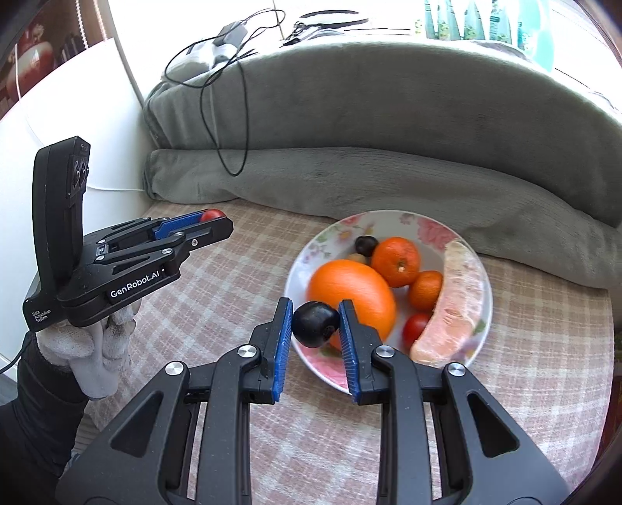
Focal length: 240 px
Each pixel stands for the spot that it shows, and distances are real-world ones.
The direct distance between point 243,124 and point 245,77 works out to 0.075 meters.
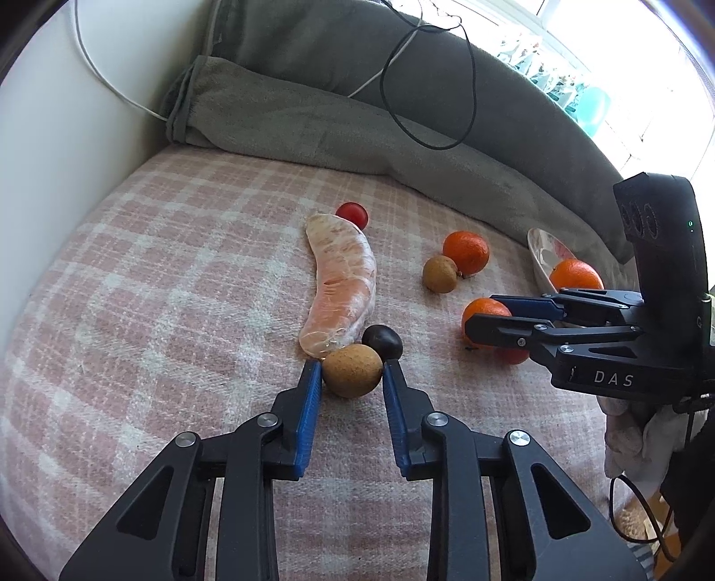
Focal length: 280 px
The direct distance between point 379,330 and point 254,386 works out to 0.071 meters.
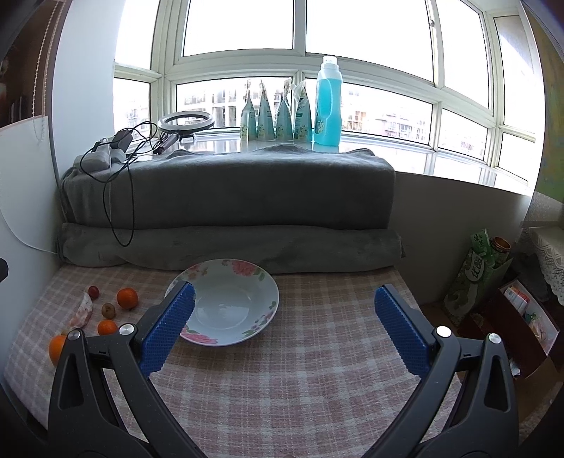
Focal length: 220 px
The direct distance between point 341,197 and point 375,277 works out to 0.170 meters.
